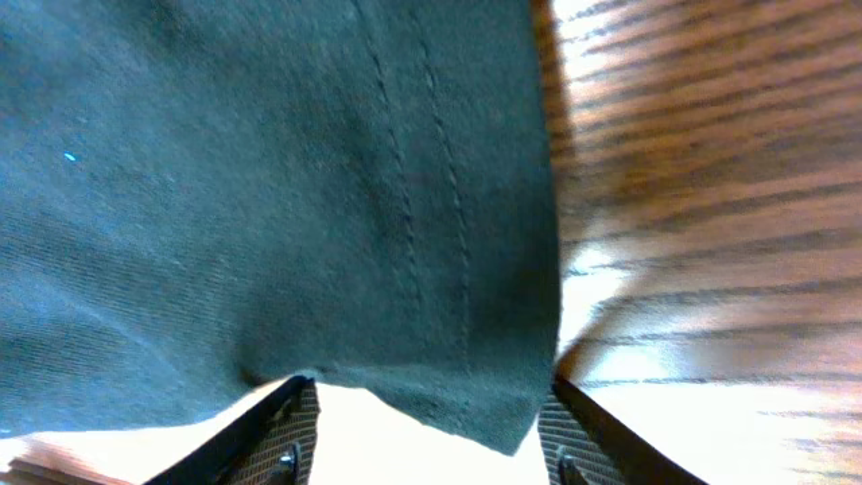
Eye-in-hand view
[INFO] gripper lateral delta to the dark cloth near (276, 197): 0.027 meters to the left
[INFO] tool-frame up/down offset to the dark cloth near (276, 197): 0.045 meters up
